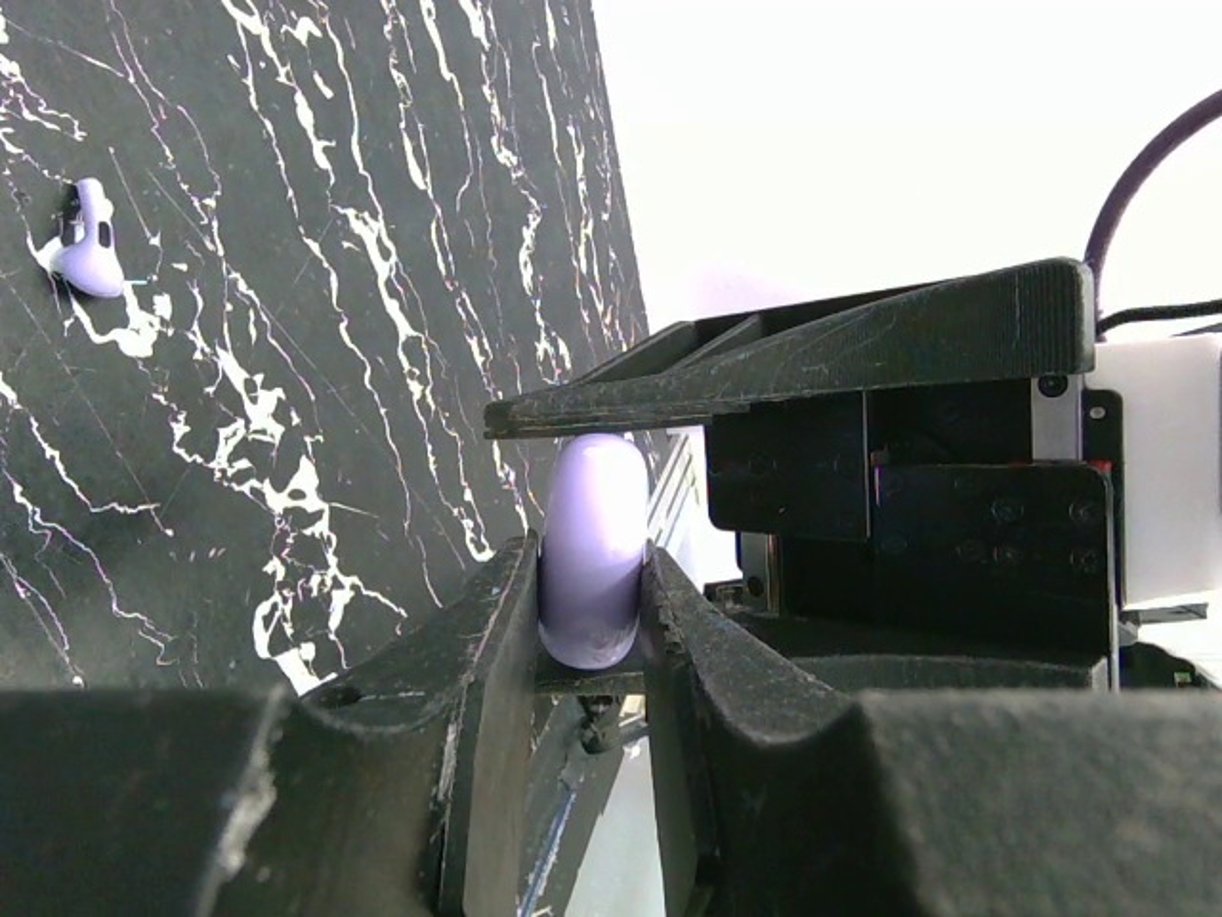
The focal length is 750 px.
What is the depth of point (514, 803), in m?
0.11
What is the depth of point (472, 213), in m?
0.41
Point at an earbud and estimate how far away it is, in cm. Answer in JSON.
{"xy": [86, 262], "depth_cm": 19.7}
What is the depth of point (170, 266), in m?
0.23
